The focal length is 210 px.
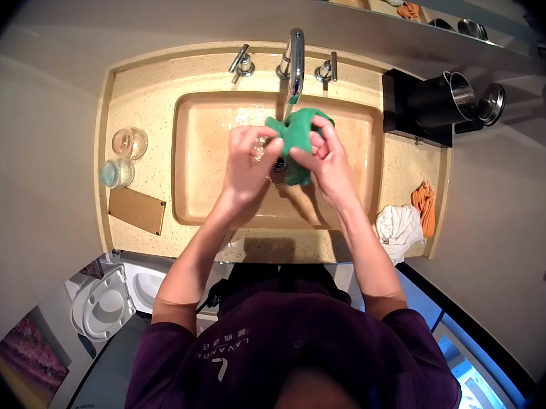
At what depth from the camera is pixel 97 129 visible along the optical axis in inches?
16.14

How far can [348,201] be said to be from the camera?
1.081 feet

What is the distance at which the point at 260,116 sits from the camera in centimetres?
57.2

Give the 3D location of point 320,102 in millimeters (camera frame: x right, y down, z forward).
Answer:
(145, -316, 580)

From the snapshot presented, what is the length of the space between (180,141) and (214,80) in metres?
0.201

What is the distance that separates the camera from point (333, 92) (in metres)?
0.472

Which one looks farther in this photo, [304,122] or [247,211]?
[247,211]

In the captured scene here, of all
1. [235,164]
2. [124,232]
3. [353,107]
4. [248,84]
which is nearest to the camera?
[235,164]

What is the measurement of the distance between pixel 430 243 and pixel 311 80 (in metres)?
0.631

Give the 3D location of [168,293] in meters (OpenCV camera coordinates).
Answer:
(-0.181, 0.154, 0.309)

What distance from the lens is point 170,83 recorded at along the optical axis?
438 mm

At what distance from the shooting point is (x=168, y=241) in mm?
527

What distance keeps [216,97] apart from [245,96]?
0.085 m

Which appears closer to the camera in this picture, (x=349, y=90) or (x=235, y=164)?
(x=235, y=164)

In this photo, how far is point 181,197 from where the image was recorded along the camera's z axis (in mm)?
574

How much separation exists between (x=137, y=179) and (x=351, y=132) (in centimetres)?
65.2

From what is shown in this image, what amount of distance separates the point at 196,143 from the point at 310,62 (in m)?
0.401

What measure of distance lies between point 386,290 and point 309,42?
583 millimetres

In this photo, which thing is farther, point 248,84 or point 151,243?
point 151,243

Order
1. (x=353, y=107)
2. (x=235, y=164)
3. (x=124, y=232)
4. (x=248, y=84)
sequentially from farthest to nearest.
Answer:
(x=353, y=107) > (x=124, y=232) > (x=248, y=84) > (x=235, y=164)

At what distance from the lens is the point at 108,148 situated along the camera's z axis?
45.9 cm

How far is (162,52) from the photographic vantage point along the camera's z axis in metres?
0.382

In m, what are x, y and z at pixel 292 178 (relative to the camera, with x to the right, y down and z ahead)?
(0.041, -0.055, 0.441)
